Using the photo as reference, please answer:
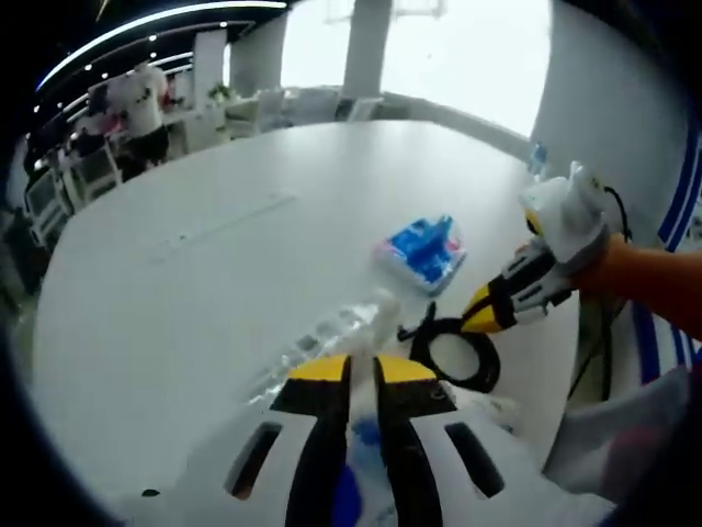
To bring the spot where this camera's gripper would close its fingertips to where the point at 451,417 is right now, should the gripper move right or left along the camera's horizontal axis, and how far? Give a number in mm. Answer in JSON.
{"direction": "right", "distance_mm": 31}

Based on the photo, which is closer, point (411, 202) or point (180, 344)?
point (180, 344)

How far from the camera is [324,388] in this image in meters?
0.079

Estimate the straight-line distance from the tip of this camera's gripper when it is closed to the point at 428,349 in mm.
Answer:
129

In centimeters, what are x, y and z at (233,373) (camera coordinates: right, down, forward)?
(-12.6, 11.5, 18.5)

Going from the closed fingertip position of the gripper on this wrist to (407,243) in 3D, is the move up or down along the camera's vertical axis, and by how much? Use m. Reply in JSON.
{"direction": "up", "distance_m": 0.073}

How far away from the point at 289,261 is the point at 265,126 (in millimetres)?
2397

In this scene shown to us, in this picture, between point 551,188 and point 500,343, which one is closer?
point 551,188

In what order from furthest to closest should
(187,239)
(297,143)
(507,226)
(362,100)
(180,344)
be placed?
(362,100) > (297,143) > (507,226) > (187,239) > (180,344)

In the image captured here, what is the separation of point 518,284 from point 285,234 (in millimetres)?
326

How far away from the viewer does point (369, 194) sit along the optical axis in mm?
478

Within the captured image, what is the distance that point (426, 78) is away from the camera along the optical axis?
1.850m

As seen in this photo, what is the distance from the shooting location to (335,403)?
6.9 centimetres

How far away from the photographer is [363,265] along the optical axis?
32.0 cm

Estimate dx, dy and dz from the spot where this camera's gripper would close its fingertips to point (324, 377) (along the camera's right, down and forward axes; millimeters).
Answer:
(-13, -1, -37)

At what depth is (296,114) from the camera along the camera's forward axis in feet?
6.828

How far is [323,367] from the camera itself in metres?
0.095

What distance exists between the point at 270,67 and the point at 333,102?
2.742m

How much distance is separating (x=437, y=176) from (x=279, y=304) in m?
0.569

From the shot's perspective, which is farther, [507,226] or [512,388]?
[507,226]

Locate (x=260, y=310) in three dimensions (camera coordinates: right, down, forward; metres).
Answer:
(-0.115, 0.060, 0.246)

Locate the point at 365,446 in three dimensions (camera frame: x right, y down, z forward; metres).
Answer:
(0.004, 0.157, 0.147)

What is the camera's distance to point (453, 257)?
0.344 m

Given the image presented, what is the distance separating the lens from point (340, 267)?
31.2 centimetres

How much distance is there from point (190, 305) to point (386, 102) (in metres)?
2.813

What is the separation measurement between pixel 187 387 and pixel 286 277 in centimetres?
18.6

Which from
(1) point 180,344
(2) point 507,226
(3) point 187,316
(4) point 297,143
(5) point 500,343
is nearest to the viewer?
(1) point 180,344
